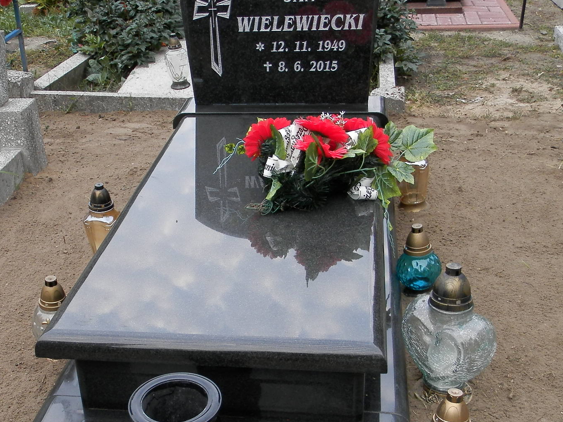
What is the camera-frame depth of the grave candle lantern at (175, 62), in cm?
485.4
